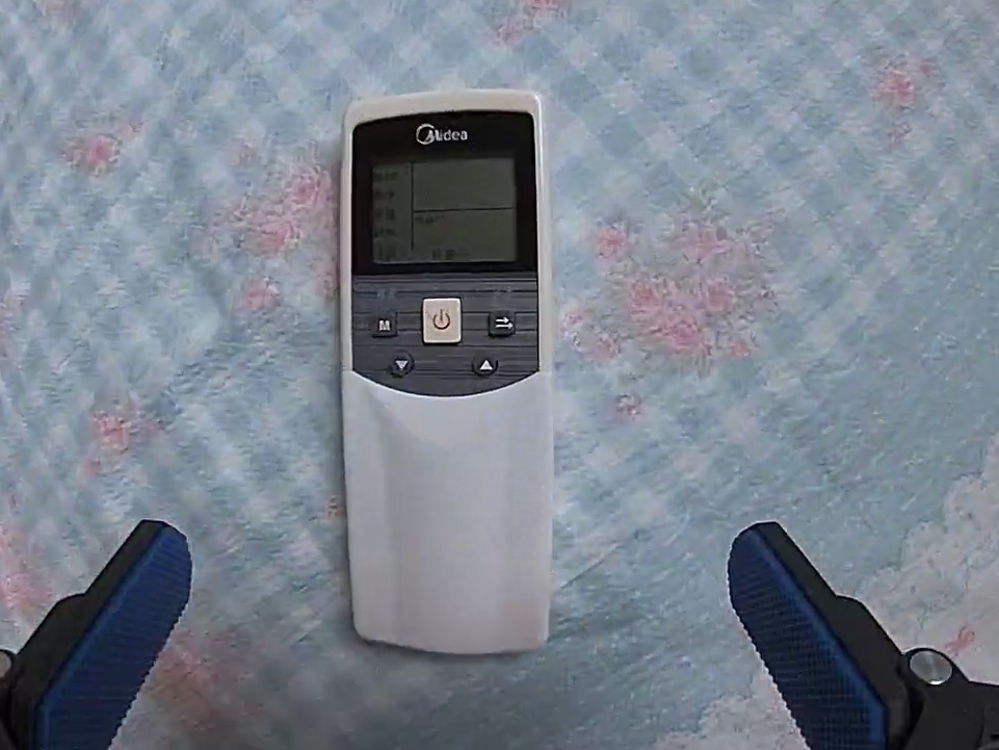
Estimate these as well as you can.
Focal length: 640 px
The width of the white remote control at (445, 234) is 55mm.
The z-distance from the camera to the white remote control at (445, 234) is 163mm.
